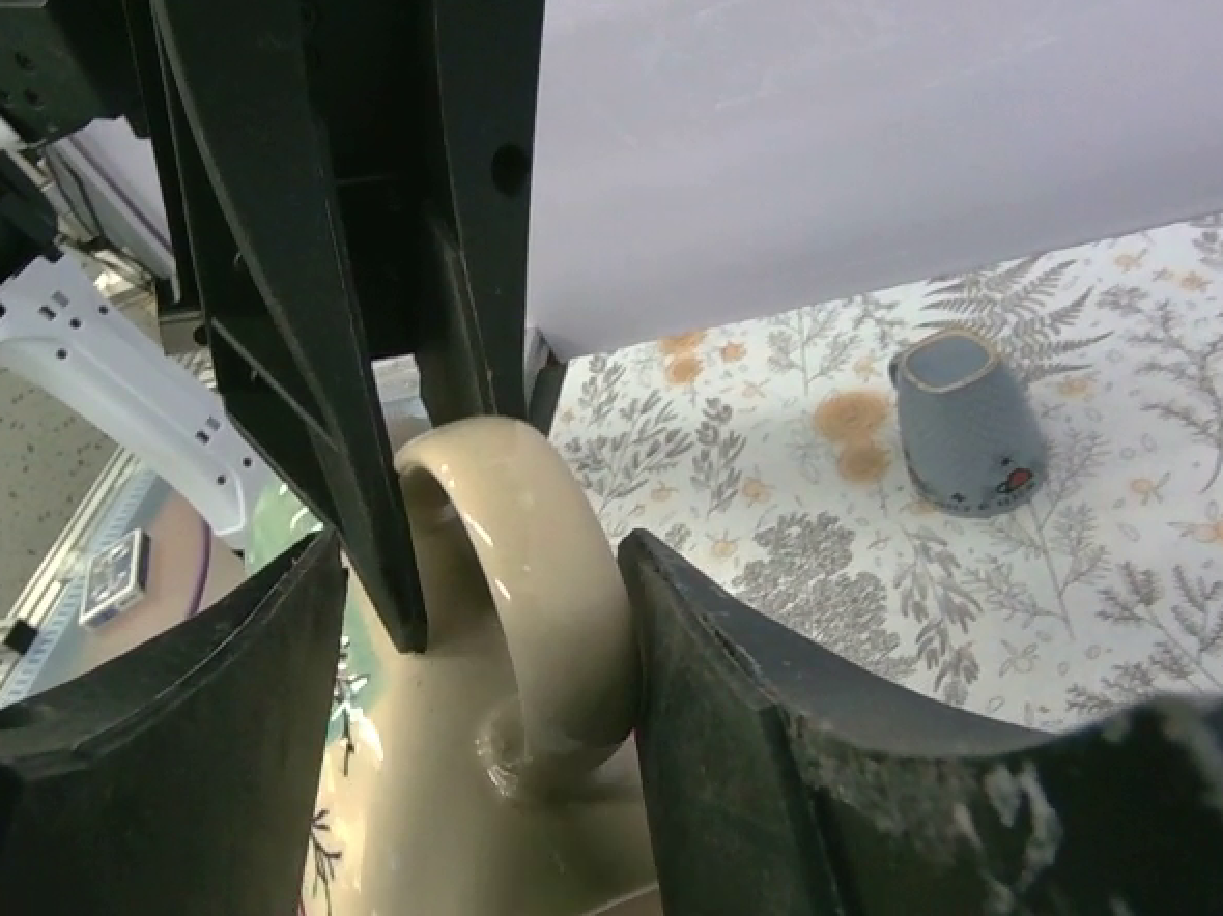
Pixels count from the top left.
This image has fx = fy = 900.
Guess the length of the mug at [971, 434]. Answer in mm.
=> 101 mm.
